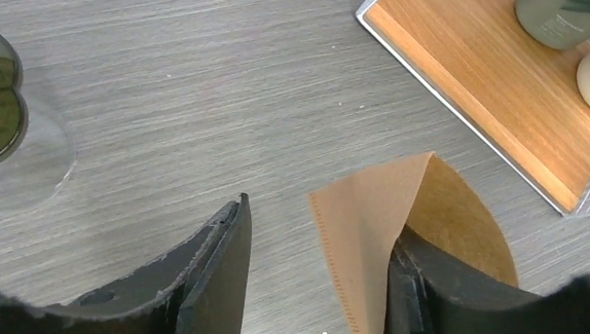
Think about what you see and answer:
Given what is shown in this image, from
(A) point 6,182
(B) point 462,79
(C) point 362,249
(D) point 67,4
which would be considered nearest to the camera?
(C) point 362,249

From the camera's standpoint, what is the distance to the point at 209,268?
0.09 m

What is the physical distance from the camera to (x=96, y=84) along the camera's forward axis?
36.6 centimetres

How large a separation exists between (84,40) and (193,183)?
0.15 meters

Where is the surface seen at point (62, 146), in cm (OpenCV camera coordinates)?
(-17.8, -1.6, 34.9)

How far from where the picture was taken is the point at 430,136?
1.411 feet

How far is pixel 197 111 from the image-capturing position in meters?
0.38

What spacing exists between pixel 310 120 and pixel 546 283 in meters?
0.28

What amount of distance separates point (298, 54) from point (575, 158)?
1.016ft

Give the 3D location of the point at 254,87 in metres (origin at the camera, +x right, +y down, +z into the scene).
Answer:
(-0.036, -0.071, 0.397)

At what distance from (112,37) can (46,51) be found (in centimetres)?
5.1

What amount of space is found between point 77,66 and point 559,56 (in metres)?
0.48

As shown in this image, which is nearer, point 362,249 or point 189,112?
point 362,249

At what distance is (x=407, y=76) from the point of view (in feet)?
1.44

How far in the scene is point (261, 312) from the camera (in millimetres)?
361

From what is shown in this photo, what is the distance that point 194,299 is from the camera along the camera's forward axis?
0.266 feet

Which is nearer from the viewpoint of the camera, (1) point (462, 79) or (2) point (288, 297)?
(2) point (288, 297)

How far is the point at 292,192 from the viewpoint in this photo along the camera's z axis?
386 mm

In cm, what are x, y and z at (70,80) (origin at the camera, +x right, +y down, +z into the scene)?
(-18.0, -6.9, 36.2)

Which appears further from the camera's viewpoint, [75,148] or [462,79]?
[462,79]

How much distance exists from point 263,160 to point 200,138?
0.184 ft

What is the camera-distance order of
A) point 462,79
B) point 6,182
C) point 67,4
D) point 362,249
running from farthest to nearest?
point 462,79
point 67,4
point 6,182
point 362,249

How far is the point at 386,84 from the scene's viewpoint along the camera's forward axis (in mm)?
431
